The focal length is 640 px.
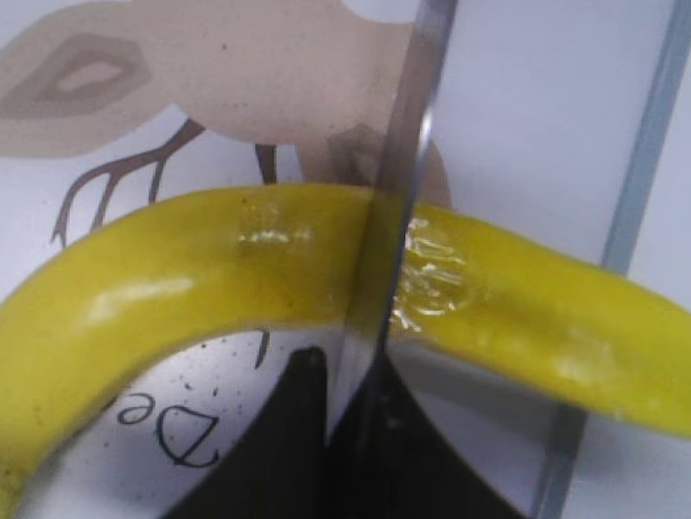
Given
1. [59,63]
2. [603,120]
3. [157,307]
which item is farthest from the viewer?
[603,120]

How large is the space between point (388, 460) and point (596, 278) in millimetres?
81

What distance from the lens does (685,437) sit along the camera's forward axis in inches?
5.75

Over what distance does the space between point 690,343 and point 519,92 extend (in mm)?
71

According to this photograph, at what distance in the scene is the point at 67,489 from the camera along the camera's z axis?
0.513ft

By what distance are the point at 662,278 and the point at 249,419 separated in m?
0.116

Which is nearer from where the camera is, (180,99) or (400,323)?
(400,323)

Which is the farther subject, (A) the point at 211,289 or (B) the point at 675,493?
(B) the point at 675,493

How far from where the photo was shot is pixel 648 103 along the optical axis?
17.4cm

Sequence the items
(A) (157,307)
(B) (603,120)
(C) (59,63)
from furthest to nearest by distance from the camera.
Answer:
(B) (603,120) → (C) (59,63) → (A) (157,307)

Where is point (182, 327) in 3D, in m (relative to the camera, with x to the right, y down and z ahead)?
(-0.032, 0.013, 0.126)

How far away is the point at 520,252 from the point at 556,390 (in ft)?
0.099

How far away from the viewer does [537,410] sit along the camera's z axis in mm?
173

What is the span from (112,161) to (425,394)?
3.81 inches

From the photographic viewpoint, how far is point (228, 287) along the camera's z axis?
0.416 feet

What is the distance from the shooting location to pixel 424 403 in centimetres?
16.7

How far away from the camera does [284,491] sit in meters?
0.076

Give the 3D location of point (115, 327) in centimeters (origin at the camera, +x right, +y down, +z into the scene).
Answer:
(-4.4, 1.3, 12.5)

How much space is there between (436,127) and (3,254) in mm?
109

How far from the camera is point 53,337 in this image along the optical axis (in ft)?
0.406

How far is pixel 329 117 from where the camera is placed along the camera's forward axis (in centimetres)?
15.9

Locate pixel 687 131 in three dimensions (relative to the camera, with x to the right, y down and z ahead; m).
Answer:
(0.093, -0.035, 0.178)

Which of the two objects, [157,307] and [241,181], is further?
[241,181]
